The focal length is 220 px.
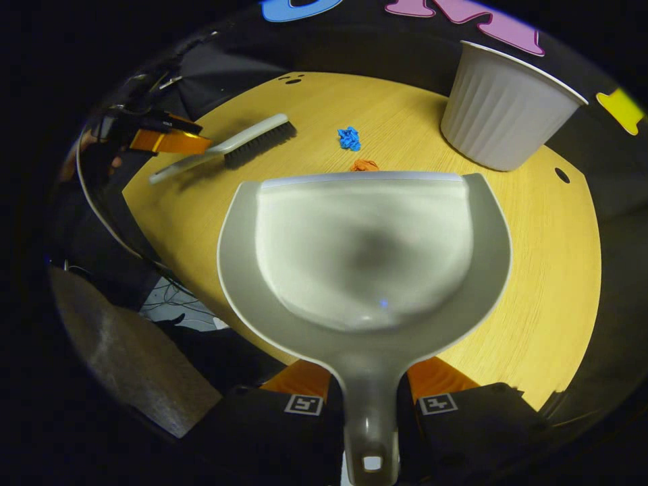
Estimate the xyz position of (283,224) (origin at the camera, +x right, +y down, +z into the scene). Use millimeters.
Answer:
(-34, -18, 180)

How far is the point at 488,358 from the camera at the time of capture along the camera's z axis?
16.3 centimetres

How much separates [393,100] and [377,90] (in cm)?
9.0

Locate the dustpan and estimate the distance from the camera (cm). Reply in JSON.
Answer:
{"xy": [366, 263], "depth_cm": 15.9}

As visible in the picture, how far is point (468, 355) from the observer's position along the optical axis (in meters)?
0.171

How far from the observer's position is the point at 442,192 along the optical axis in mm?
155

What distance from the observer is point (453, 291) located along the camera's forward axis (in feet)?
0.438

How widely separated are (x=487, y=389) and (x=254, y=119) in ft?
1.943

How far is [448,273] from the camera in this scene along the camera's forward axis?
0.141 metres

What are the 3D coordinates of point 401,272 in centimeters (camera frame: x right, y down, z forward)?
(5.7, 2.5, 15.1)

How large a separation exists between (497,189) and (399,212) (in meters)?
0.244

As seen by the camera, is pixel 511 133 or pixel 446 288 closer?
pixel 446 288

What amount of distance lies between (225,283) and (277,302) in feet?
0.143

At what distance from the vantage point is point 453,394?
0.180 ft

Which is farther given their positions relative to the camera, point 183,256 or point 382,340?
point 183,256

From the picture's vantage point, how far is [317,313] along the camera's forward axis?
0.153 metres

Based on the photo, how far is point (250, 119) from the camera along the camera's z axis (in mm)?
420
